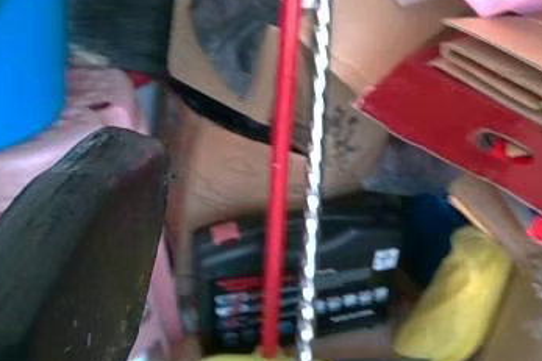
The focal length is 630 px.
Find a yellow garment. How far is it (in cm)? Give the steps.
Pixel: (449, 322)
Endpoints: (429, 286), (490, 321)
Size in the image = √((490 - 429)² + (321 - 286)²) = 70 px
Real size ≈ 9.3 cm
Distance from the camera = focal length × real size / size in the image = 630 × 9.3 / 70 = 83.7 cm
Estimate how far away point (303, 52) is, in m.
0.707
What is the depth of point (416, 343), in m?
0.928
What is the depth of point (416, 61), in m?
0.624
